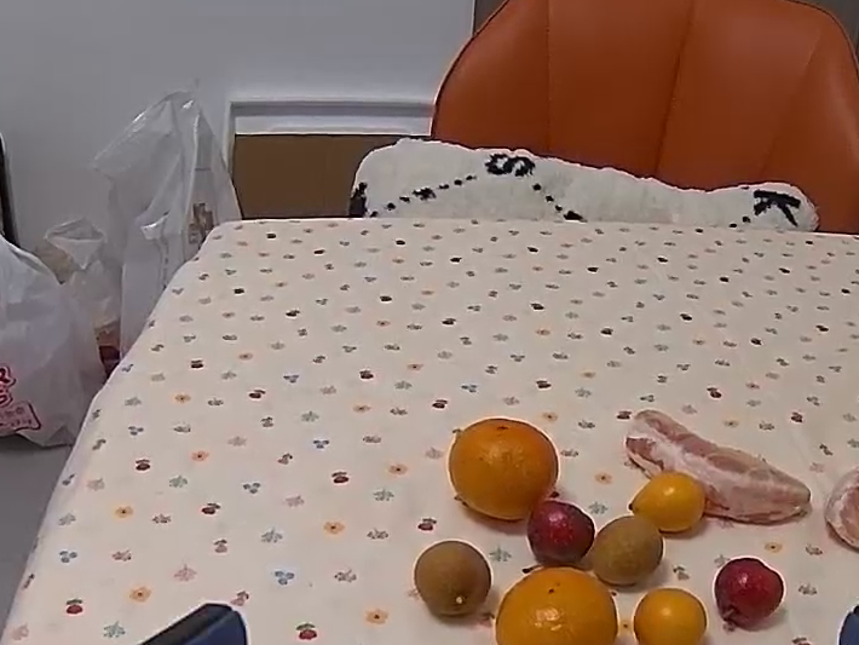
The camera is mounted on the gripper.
The breadth of the brown fruit at pixel column 451, row 575 is about 1.0 in.
